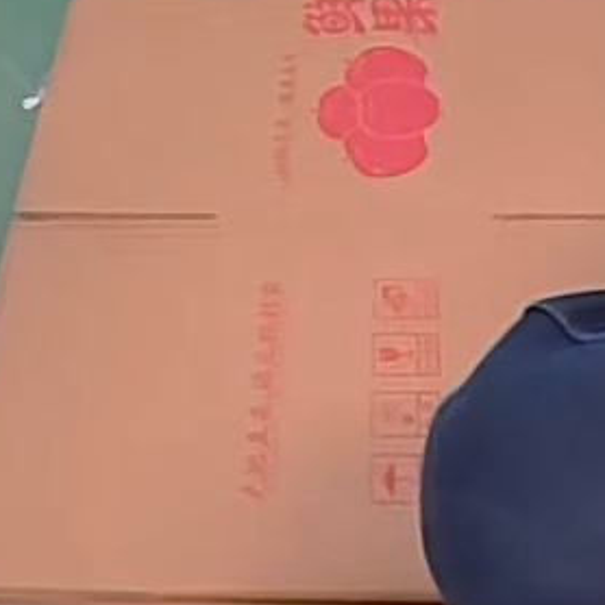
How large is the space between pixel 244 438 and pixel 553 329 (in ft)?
1.30

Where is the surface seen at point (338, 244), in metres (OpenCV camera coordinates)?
(0.025, -0.041, 0.907)

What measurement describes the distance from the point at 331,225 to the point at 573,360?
1.620 feet

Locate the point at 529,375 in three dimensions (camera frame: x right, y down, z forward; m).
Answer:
(0.077, 0.024, 0.440)

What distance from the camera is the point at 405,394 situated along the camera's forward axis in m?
0.83

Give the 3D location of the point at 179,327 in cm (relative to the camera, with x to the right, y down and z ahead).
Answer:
(-8.2, 1.6, 87.5)

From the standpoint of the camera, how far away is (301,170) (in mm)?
955

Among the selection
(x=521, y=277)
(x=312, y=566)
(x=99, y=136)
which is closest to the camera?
(x=312, y=566)

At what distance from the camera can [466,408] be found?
1.512 feet

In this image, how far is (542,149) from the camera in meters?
0.95

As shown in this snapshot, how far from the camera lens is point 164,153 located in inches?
38.13

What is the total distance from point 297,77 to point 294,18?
0.216 ft

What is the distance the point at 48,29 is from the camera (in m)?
1.08

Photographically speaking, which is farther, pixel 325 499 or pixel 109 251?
pixel 109 251

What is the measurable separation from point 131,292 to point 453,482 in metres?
0.48

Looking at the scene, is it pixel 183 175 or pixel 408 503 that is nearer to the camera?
pixel 408 503

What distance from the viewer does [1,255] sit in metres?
0.93

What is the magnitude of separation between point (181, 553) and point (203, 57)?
42.2cm

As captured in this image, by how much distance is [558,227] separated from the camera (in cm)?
90.8

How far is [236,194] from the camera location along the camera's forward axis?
941mm

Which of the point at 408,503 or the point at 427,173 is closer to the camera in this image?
the point at 408,503

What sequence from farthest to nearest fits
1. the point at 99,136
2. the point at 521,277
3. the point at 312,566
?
the point at 99,136 → the point at 521,277 → the point at 312,566

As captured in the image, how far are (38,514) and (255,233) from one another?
0.25 m
